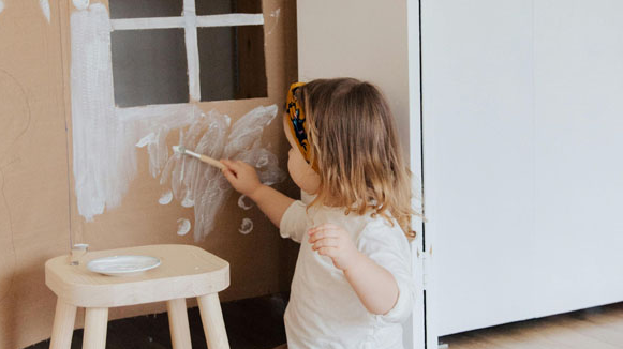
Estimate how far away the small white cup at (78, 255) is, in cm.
110.6
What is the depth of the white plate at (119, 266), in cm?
107.7
